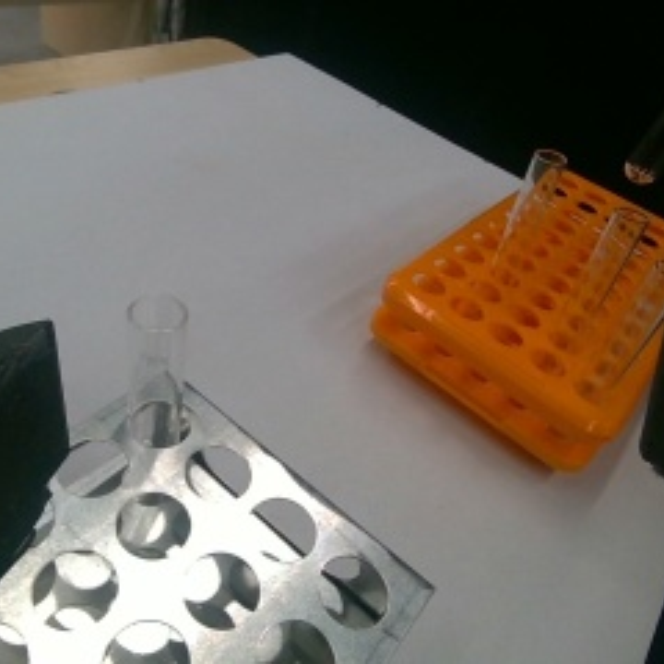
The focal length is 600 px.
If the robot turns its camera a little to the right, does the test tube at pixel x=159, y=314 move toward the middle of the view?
no
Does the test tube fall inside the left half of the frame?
yes
